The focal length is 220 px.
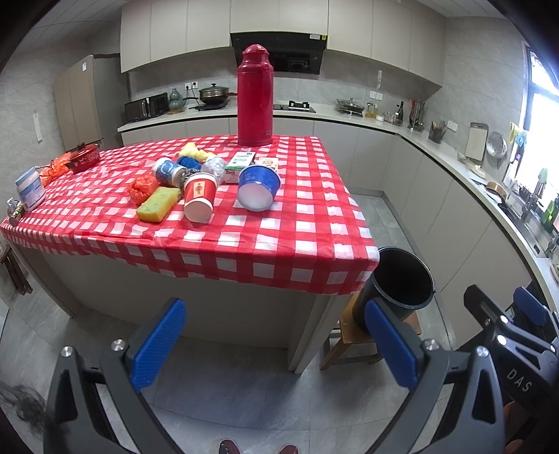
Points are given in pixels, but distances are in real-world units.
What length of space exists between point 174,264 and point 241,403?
85.4cm

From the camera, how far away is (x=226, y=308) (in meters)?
0.761

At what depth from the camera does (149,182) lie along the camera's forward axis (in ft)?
1.388

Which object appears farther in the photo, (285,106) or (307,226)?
(285,106)

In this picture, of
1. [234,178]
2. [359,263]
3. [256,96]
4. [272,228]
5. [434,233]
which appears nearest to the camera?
[359,263]

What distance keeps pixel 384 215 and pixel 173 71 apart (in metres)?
2.886

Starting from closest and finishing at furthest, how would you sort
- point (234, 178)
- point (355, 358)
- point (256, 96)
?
point (234, 178)
point (256, 96)
point (355, 358)

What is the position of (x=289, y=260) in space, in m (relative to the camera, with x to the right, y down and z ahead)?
(0.027, 0.034, 0.334)

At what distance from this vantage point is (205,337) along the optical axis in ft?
3.301

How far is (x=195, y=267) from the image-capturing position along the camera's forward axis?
36.2 centimetres

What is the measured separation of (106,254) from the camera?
0.364m

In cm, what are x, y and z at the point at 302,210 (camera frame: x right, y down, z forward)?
(5.8, -5.5, 41.7)

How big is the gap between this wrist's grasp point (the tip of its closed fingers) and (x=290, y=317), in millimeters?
702

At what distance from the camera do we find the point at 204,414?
28.32 inches

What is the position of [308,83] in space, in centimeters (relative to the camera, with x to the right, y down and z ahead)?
(39.8, -170.1, 188.2)

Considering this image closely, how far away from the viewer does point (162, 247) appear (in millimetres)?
337

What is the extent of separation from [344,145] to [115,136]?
8.422 ft

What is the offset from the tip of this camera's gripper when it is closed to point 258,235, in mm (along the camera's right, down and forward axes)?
(-24, -40, 222)

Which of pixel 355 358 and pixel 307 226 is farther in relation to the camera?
pixel 355 358

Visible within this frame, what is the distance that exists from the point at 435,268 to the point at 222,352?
1.532 metres

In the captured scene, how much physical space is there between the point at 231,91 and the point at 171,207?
7.374ft

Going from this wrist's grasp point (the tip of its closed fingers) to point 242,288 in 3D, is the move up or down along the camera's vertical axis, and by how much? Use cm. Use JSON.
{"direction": "down", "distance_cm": 12.6}

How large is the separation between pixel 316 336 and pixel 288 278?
0.305m

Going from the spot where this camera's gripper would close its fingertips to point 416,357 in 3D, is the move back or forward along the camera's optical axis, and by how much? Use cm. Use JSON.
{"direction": "back", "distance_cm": 6.9}

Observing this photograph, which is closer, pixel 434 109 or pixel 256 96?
pixel 256 96

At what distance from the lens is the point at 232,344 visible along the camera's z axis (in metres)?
1.022

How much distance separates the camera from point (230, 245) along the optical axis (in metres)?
0.341
